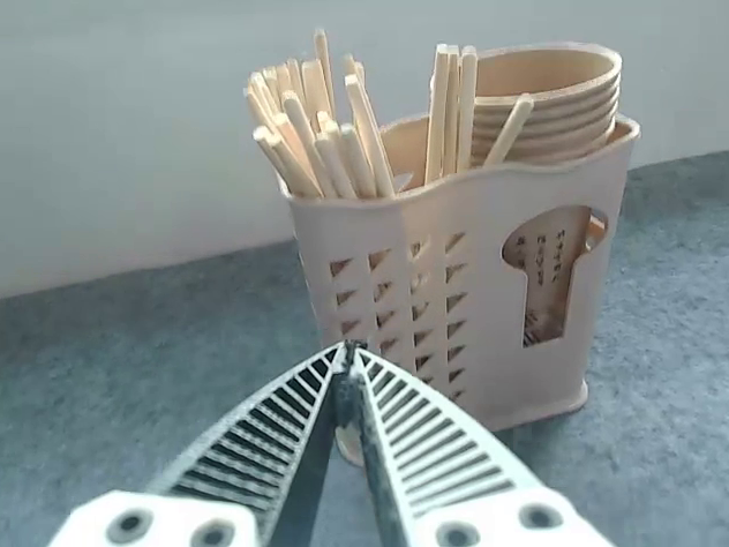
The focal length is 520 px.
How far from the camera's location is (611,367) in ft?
1.02

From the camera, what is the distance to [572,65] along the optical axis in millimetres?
233

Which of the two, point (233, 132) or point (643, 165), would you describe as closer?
point (233, 132)

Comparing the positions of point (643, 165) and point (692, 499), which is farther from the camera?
point (643, 165)

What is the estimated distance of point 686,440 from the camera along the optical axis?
0.26m

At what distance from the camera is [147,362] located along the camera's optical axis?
371 mm

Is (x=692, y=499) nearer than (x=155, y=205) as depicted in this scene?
Yes

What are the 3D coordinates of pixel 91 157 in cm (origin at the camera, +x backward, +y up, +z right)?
(-42.6, 9.4, -22.2)

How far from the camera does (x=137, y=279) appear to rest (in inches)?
18.45

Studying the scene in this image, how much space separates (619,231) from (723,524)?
26.9 centimetres

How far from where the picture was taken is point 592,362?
0.32 meters

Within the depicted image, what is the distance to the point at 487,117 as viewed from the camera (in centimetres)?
19.5

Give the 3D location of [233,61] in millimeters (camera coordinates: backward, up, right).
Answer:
(-412, 166, -103)

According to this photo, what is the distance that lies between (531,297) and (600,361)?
103 millimetres

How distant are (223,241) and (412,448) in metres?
0.42

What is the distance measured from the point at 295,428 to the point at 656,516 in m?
0.21

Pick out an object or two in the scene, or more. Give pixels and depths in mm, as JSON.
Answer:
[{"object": "stacked cups", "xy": [549, 96], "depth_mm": 186}, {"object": "chopsticks", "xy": [320, 137], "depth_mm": 172}, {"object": "basket", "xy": [458, 309], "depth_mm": 231}]

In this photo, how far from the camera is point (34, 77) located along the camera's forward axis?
1.274 feet
